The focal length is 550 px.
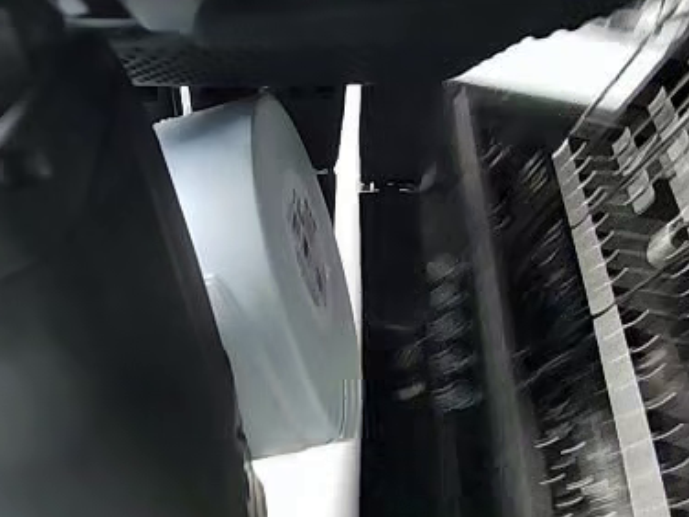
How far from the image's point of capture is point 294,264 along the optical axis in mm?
95

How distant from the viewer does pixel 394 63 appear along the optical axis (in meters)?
0.07

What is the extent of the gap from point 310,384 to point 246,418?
0.01 m

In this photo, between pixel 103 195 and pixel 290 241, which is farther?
pixel 290 241

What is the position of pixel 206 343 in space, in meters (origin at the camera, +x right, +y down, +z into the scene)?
(-0.017, 0.010, 0.065)

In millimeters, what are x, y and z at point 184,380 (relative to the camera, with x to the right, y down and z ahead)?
(-19, 14, 62)

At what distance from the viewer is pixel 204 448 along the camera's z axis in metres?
0.07

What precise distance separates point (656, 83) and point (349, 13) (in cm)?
57.4

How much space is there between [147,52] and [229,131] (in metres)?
0.03

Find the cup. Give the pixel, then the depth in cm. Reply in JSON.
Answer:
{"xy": [277, 274], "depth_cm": 8.7}

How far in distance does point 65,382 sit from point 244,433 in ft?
0.14

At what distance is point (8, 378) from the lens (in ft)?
0.17

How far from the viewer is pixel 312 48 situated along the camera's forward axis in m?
0.06

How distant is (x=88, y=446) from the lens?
58mm

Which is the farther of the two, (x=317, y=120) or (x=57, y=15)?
(x=317, y=120)

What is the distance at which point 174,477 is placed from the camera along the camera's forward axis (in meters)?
0.07

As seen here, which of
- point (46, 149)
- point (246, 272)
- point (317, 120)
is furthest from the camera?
point (317, 120)

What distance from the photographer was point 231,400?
0.07 m
